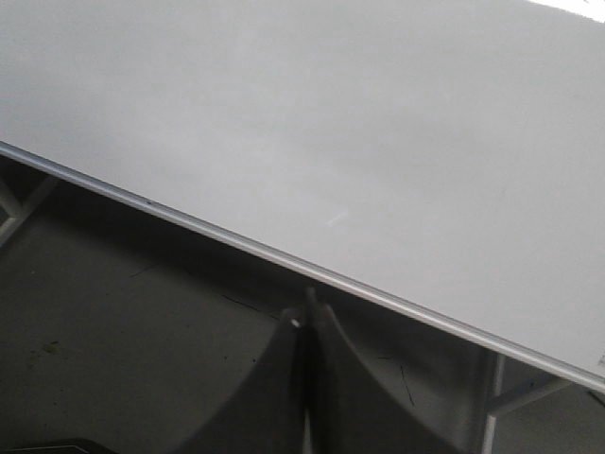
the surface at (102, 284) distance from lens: 47.6in
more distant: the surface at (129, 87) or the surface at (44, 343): The surface at (44, 343)
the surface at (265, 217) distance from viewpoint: 19.8in
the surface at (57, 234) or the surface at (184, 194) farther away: The surface at (57, 234)
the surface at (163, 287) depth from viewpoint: 47.8in
